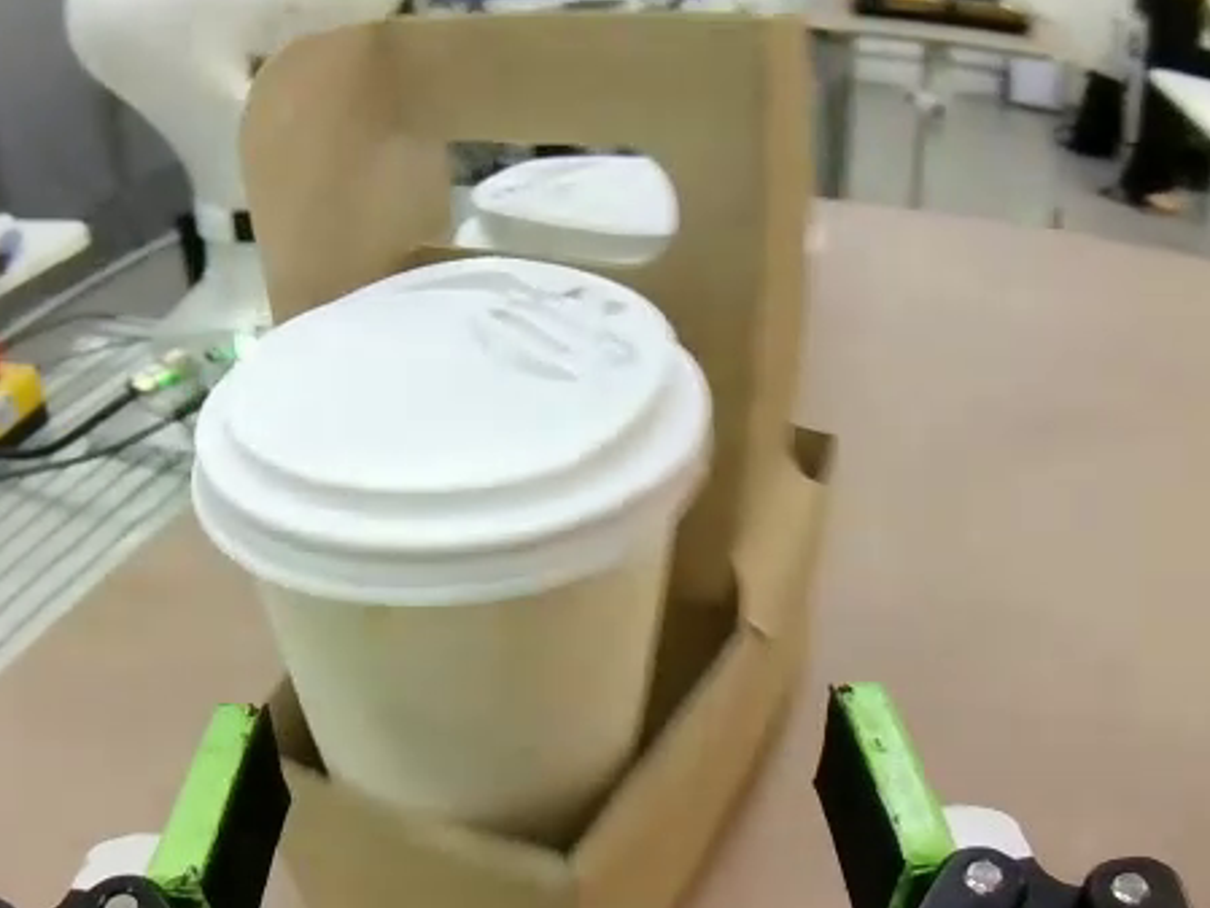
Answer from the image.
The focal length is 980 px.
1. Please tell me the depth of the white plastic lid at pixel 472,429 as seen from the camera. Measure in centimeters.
14.6cm.
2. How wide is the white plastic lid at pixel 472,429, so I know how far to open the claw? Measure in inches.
3.3in.
